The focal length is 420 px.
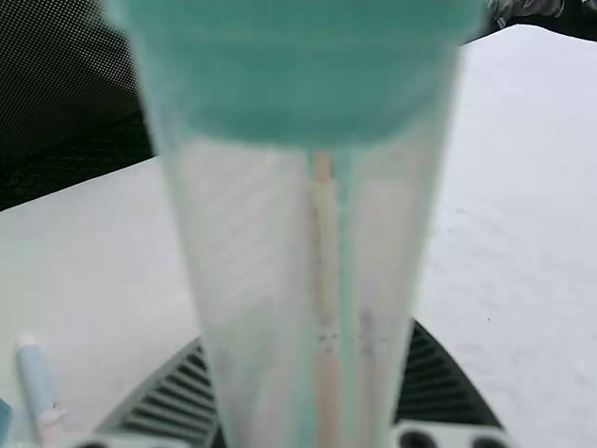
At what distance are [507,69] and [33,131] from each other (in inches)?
26.08

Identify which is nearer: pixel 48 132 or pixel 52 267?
pixel 52 267

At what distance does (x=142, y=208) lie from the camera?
0.386 metres

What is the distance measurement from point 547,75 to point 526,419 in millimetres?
439

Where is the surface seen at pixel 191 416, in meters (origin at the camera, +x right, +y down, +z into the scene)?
(-0.019, 0.034, 0.076)

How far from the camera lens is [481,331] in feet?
0.820

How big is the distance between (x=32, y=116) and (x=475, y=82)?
23.92 inches

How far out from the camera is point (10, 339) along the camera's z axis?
0.939 ft

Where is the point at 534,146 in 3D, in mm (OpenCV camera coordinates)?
(216, -71, 392)

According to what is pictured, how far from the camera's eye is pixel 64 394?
0.249 metres

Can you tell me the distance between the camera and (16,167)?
0.660 m

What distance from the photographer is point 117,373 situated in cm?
25.6

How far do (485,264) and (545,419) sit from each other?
10.6 cm

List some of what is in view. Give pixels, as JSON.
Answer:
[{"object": "pouch", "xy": [298, 233]}, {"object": "thin pale stick", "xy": [323, 280]}]

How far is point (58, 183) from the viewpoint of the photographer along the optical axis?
686 mm

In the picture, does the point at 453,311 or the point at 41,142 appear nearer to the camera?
the point at 453,311

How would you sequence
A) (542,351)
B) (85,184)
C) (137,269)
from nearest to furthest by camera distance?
(542,351), (137,269), (85,184)

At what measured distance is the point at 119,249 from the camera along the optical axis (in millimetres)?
347
